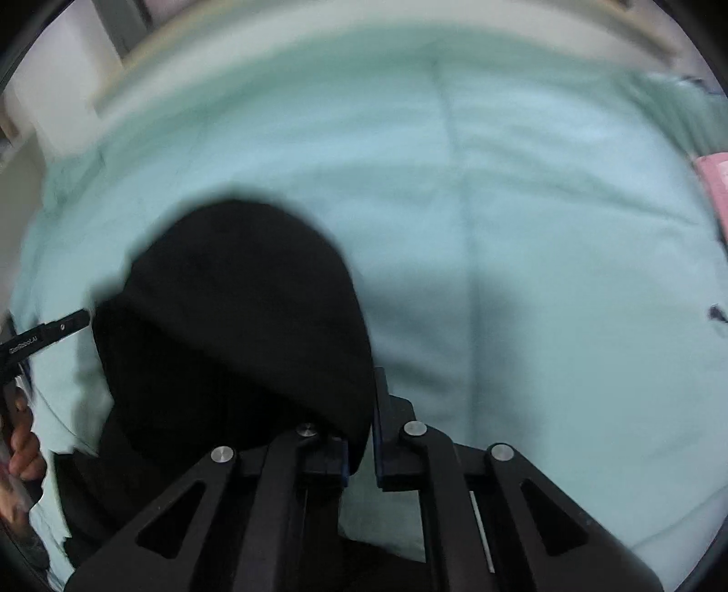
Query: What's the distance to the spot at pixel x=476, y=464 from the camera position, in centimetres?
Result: I'd estimate 6.3 centimetres.
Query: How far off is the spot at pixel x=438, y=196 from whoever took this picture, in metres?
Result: About 0.164 metres from the camera.
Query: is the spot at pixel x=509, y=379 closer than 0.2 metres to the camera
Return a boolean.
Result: true
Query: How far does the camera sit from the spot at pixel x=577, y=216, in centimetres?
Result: The camera is 14.1 centimetres from the spot at pixel x=577, y=216.
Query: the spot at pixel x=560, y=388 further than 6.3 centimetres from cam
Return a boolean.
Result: true
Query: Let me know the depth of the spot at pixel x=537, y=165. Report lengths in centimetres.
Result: 16.2 centimetres from the camera.
